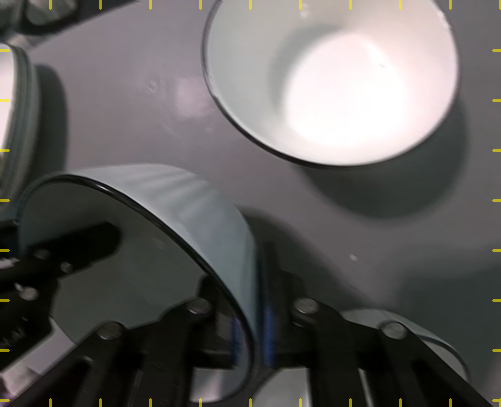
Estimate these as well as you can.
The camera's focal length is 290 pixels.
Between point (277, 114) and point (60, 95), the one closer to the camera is point (277, 114).
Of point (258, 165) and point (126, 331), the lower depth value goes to point (126, 331).
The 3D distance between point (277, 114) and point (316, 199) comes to 0.052 meters.
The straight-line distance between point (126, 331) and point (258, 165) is 0.118 meters.
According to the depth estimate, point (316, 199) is 0.159 meters from the camera.
